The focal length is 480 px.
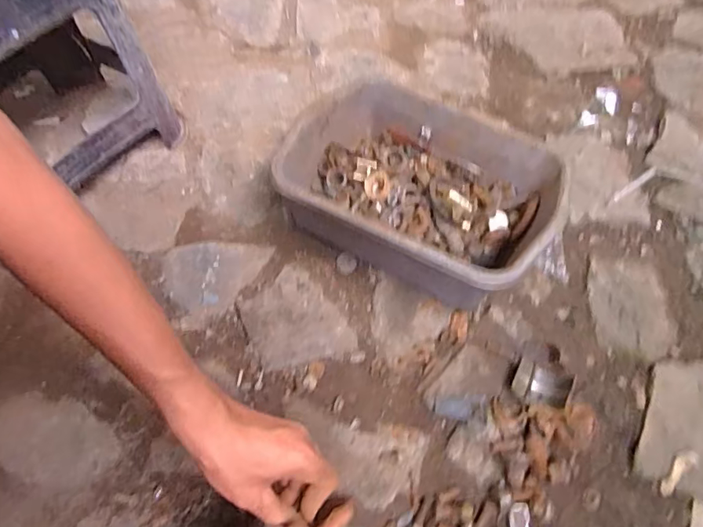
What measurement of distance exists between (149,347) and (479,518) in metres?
0.395

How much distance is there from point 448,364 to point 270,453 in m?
0.306

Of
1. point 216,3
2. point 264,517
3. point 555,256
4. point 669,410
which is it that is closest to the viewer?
point 264,517

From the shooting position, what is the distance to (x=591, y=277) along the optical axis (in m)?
0.668

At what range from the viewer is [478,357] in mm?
594

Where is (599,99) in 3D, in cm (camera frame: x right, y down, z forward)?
(44.6, -29.4, 85.7)

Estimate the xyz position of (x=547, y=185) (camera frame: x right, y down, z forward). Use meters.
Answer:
(0.255, -0.102, 0.622)

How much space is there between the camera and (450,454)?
54.1cm

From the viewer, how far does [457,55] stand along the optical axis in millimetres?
914

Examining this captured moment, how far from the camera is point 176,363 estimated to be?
0.323 m

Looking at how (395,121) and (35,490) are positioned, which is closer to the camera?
(35,490)

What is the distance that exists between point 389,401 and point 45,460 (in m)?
0.385

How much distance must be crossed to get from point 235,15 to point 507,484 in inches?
36.48

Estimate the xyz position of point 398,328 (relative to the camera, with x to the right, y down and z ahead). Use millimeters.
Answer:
(61, 84, 617)

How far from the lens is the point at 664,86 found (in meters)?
0.875

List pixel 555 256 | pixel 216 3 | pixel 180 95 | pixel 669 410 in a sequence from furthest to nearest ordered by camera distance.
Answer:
1. pixel 216 3
2. pixel 180 95
3. pixel 555 256
4. pixel 669 410

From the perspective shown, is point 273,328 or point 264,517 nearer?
point 264,517

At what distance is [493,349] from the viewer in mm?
607

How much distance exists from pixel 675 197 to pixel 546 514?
52.8 centimetres

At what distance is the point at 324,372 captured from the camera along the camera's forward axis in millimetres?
584

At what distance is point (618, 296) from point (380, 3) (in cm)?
73.1

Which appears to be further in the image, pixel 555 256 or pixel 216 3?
pixel 216 3

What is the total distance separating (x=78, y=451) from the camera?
1.726 ft
